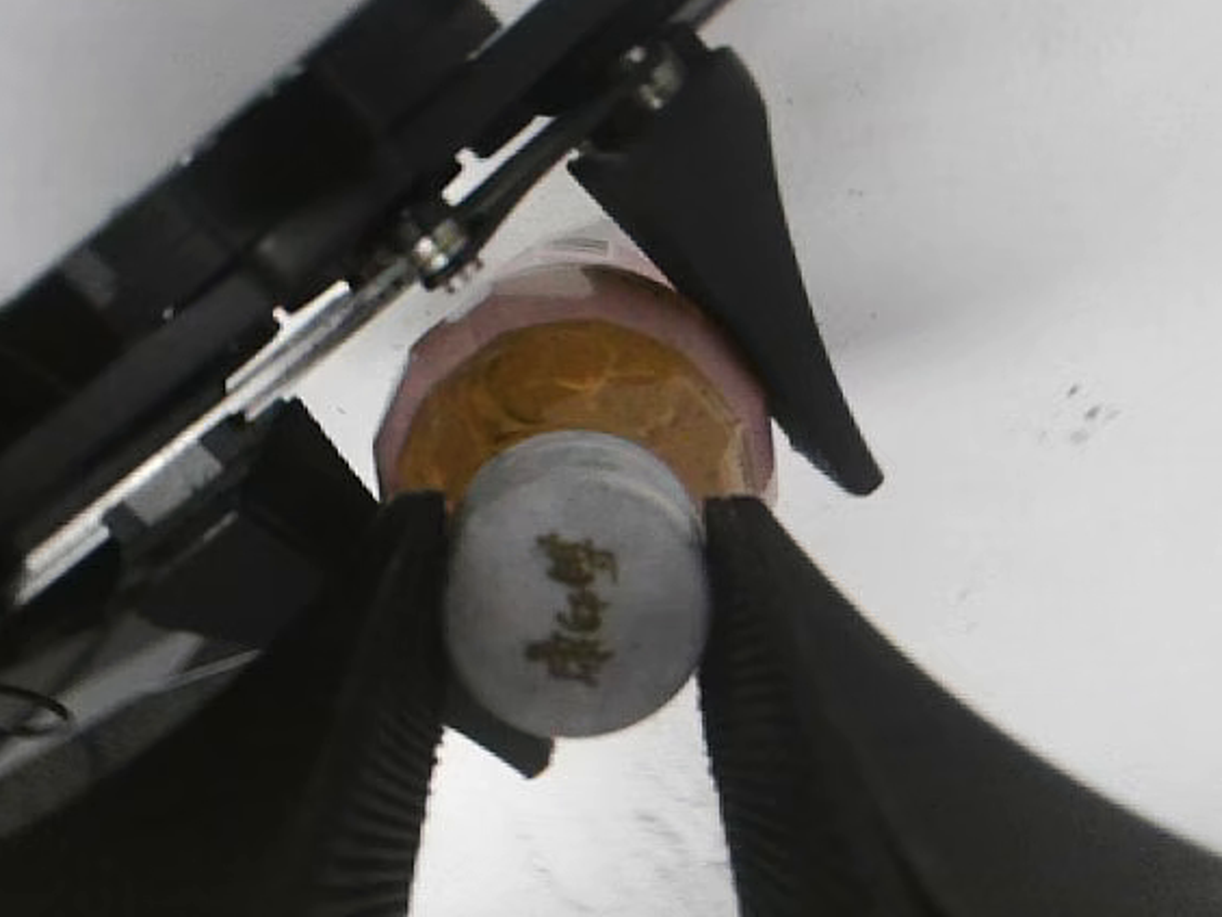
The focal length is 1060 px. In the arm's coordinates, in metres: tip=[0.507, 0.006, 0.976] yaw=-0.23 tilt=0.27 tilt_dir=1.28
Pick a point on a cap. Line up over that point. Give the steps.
Cap: at (575, 612)
Spot straight below the gripper: (580, 579)
Error right in the picture ≈ -0.001 m
Error up in the picture ≈ 0.003 m
Picture right, in the arm's axes = (cos(yaw), sin(yaw)) = (cos(-0.23), sin(-0.23)) = (0.974, -0.228)
Picture up, in the arm's axes = (-sin(yaw), cos(yaw)) = (0.228, 0.974)
Move = error right × picture right + error up × picture up = -0.001 × (0.974, -0.228) + 0.003 × (0.228, 0.974) = (0.000, 0.003) m
Target = tip + move = (0.507, 0.006) + (0.000, 0.003) = (0.507, 0.009) m
Length of the move = √(0.000² + 0.003²) = 0.003 m
Lined up to begin with (within 0.02 m)? 0.003 < 0.02, so yes
